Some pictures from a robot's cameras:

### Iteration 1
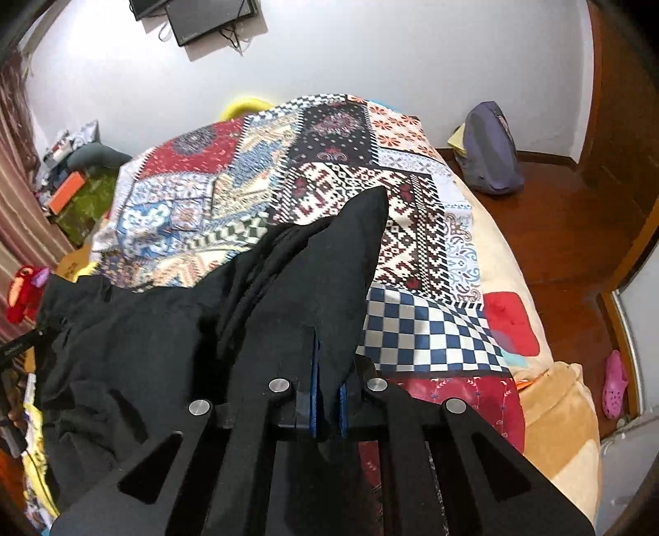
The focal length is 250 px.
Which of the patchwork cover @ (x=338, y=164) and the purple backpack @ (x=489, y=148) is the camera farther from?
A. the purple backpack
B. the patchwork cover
A
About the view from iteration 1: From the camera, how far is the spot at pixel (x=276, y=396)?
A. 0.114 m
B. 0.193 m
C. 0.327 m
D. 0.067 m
D

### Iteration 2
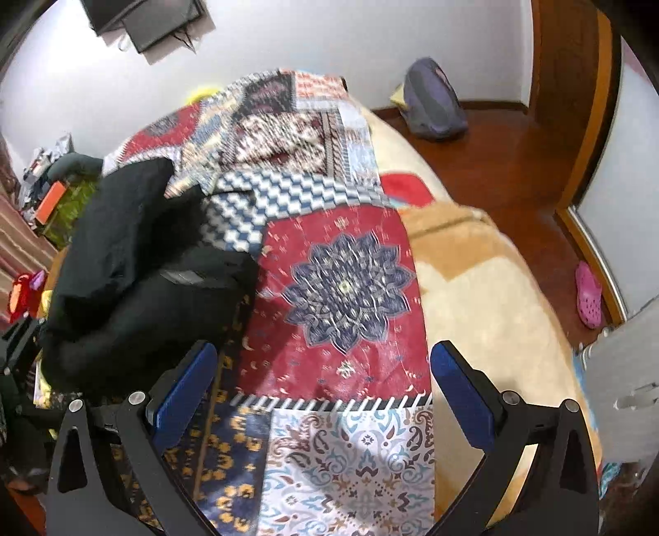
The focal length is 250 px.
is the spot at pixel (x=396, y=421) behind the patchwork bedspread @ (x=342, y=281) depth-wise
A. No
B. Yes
A
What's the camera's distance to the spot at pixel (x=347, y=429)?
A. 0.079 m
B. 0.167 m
B

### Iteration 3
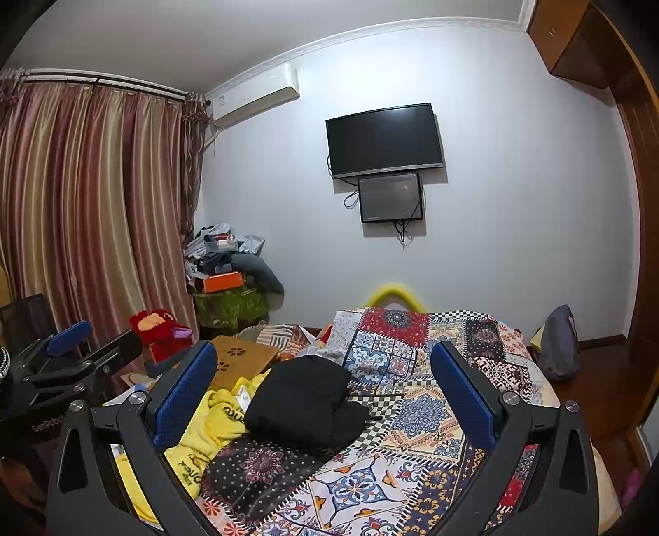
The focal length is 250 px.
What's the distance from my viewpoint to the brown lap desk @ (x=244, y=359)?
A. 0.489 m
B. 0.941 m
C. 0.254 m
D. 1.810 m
B
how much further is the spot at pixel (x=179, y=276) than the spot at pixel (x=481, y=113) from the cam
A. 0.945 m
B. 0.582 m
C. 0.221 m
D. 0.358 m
B
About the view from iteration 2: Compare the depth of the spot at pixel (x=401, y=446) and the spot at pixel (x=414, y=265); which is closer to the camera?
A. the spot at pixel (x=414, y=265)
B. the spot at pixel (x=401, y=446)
B
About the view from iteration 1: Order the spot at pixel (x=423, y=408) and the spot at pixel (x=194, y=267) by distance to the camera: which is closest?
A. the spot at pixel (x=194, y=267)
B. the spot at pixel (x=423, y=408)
B
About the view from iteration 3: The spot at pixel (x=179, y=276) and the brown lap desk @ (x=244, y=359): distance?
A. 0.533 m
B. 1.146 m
B
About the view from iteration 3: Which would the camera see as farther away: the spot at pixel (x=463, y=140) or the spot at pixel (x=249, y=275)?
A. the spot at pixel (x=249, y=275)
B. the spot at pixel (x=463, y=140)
A
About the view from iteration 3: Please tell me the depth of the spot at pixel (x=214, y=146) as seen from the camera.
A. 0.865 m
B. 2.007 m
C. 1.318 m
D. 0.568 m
B
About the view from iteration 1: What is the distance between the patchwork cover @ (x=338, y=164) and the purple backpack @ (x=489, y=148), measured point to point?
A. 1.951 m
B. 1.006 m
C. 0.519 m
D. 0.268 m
B
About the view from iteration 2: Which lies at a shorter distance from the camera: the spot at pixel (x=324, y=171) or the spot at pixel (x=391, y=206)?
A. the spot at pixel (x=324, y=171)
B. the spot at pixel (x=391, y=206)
B
